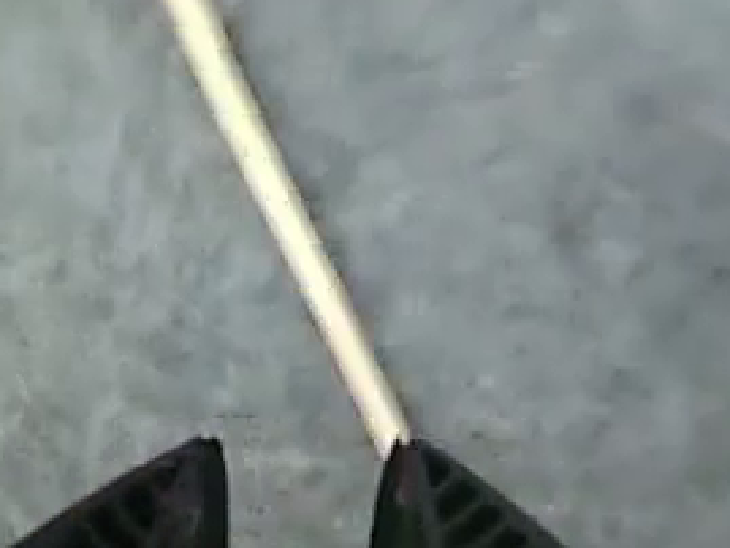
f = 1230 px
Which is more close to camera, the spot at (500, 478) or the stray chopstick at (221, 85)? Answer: the stray chopstick at (221, 85)
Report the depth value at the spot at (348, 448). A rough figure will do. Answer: 10 in
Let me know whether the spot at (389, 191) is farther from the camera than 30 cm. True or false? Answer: false
